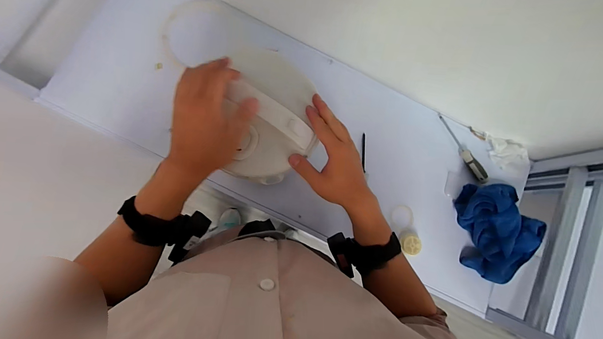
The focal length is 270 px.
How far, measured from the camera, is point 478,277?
0.620 meters

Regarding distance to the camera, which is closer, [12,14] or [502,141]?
[12,14]

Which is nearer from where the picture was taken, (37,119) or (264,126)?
(264,126)

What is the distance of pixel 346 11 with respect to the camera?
2.393 feet

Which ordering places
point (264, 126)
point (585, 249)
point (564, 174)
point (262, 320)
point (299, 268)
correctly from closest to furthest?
1. point (262, 320)
2. point (299, 268)
3. point (264, 126)
4. point (585, 249)
5. point (564, 174)

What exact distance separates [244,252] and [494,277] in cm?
56.7

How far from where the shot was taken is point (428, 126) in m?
0.679

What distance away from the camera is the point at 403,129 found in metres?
0.696

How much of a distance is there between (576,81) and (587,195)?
0.249 meters

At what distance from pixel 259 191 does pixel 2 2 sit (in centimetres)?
57.3

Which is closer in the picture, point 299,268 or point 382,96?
point 299,268

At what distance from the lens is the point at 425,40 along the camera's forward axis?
72.0 cm

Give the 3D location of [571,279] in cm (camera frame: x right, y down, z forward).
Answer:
(55.3, 22.6, 56.2)

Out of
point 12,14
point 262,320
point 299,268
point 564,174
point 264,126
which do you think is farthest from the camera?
point 564,174

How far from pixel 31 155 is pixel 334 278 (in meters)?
0.714

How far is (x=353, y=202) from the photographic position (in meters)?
0.401

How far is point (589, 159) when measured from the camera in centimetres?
59.8

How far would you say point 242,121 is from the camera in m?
0.357

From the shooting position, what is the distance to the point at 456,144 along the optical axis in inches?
26.54

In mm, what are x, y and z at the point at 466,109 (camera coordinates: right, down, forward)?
(463, -168, 768)

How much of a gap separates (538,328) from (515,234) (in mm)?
181

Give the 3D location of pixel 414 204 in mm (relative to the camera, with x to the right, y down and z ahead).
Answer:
(276, 85, 671)

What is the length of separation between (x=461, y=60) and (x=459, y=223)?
41.4 cm
